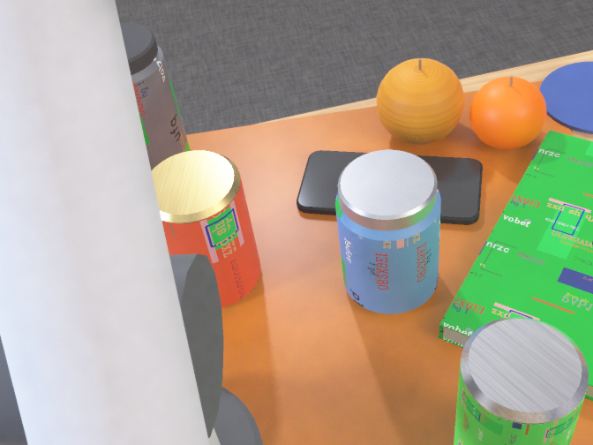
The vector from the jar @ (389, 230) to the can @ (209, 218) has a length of 12.5 centimetres.
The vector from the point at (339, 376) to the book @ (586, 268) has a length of 20.1 centimetres.
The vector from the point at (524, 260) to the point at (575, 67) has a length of 26.6 centimetres.
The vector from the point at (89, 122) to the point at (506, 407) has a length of 25.4 centimetres.
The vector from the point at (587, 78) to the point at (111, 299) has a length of 59.8 centimetres.
